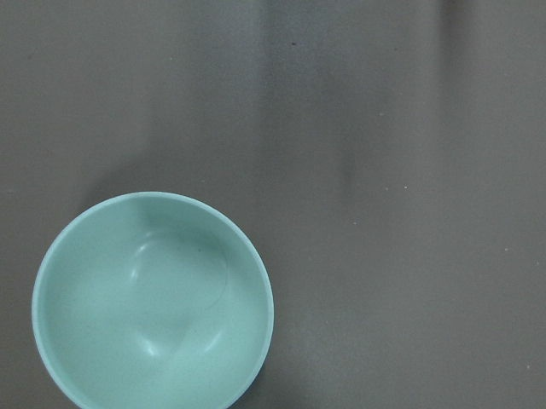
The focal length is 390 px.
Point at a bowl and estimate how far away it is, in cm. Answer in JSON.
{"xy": [152, 298], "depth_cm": 27.0}
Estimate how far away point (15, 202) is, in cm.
27.4
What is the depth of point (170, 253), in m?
0.270
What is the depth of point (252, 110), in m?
0.274
